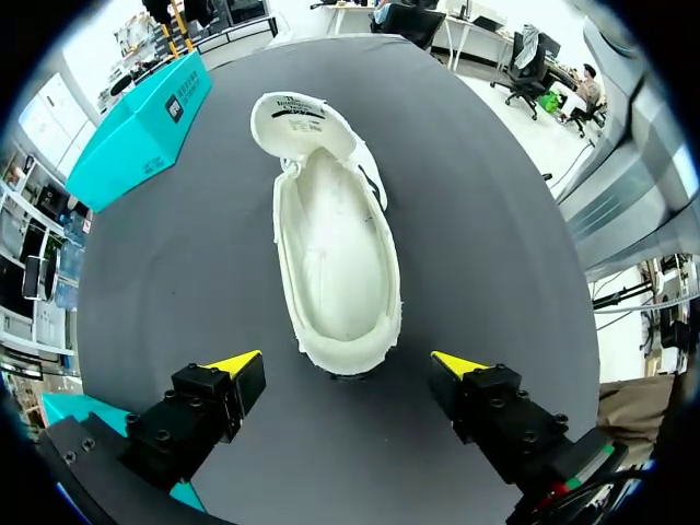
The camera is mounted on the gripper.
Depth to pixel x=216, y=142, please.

Looks like 31.2 cm.

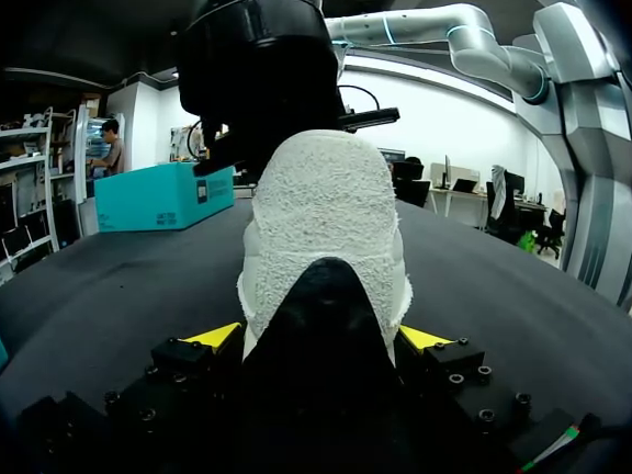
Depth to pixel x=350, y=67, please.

Looks like 265.8 cm.

